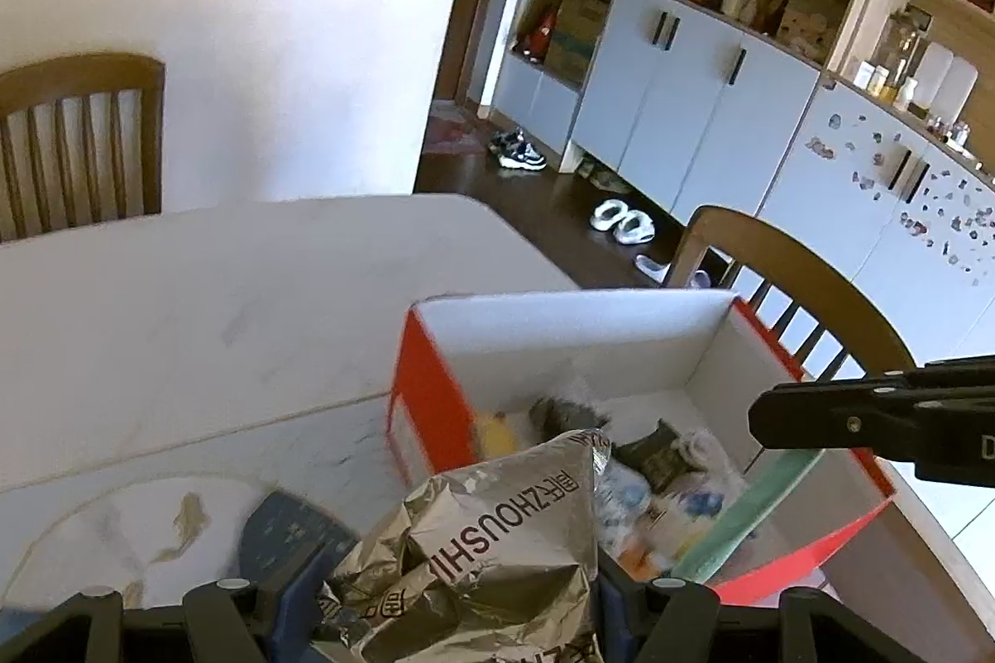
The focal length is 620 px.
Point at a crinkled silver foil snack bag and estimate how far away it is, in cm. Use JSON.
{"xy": [459, 609], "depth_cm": 11.6}
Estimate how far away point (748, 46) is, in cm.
166.9
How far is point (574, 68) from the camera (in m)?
2.40
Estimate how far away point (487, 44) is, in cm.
276.1
